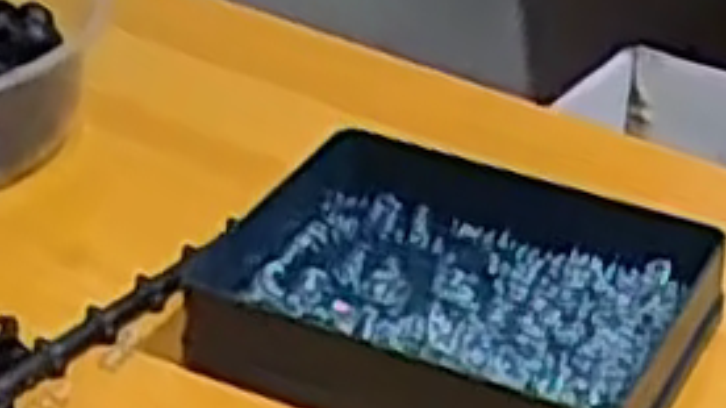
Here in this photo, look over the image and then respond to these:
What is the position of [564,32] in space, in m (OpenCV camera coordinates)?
(0.200, -0.170, 1.580)

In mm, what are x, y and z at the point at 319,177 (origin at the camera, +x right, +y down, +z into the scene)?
(-15, -10, 579)

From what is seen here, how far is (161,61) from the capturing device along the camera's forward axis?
2.218 ft

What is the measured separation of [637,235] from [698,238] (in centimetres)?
2.2

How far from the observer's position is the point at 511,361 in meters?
0.50

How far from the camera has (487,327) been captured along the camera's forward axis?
511mm

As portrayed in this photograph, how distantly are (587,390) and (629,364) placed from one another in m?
0.02

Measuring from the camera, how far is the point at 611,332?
1.661ft

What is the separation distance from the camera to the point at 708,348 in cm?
50.9

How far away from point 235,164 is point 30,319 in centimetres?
11.0

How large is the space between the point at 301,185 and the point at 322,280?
55mm

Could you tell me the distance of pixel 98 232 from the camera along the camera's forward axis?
57.6 cm

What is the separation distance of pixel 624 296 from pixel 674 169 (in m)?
0.10

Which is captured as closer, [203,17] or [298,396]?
[298,396]

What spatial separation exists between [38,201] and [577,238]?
7.75 inches

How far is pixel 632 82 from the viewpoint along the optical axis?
1.16 metres

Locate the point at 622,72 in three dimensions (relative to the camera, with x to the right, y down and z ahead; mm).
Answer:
(189, -96, 1154)

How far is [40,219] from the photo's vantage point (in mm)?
580

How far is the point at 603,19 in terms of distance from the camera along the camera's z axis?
61.15 inches

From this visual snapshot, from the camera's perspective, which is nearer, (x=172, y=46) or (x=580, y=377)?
(x=580, y=377)
